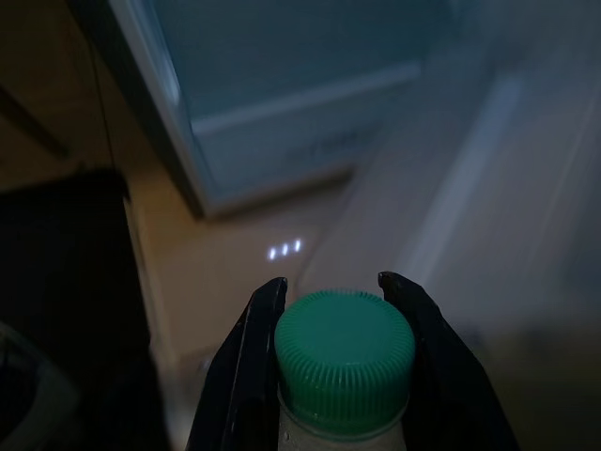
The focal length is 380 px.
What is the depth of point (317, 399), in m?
0.067
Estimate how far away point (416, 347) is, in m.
0.075
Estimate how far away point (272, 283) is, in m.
0.094
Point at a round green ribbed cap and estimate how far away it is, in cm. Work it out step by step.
Position in the image: (345, 345)
Edge pixels: (279, 363), (412, 363)
Span in pixels = 412 − 279 = 133 px
Actual span ≈ 2.4 cm
Distance from the camera = focal length × actual span ÷ span in pixels = 380 × 2.4 ÷ 133 = 6.9 cm
